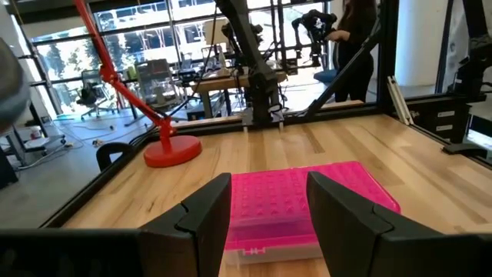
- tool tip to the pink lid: 0.177 m
